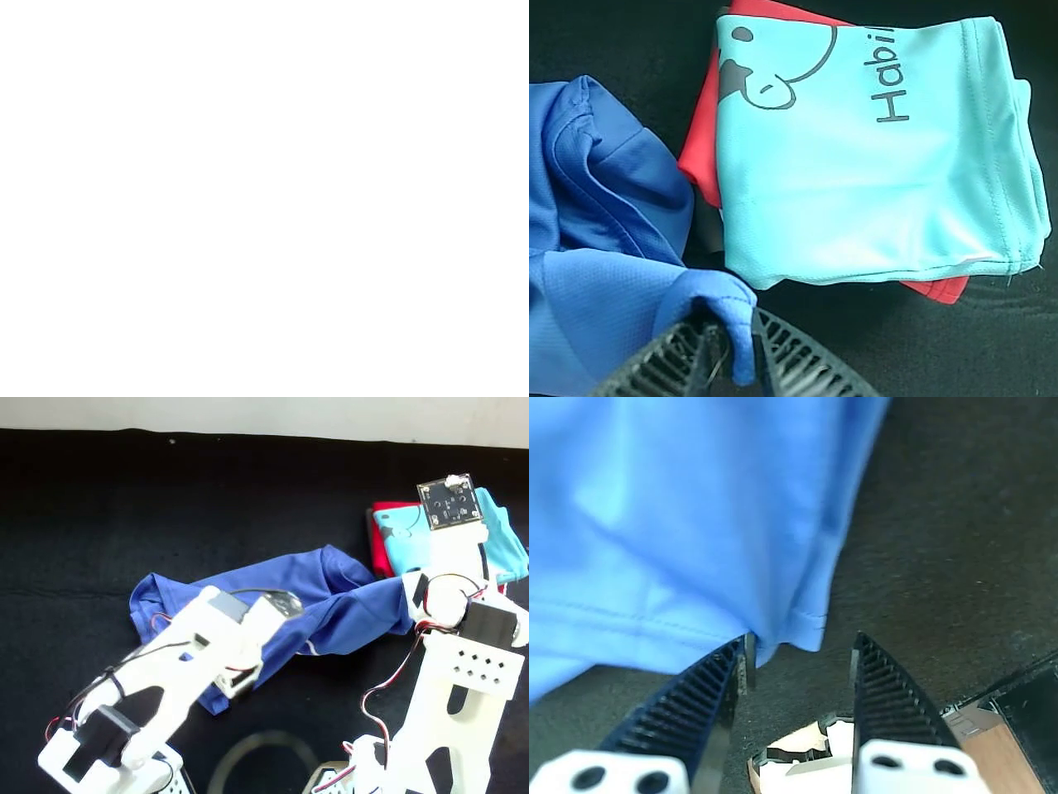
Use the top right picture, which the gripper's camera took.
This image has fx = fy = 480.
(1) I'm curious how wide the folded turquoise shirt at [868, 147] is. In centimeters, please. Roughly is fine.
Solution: 16 centimeters
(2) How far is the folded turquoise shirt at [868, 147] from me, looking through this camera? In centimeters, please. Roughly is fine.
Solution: 25 centimeters
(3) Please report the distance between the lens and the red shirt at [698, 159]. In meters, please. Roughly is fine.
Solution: 0.24 meters
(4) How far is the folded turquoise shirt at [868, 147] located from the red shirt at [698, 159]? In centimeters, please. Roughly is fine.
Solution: 9 centimeters
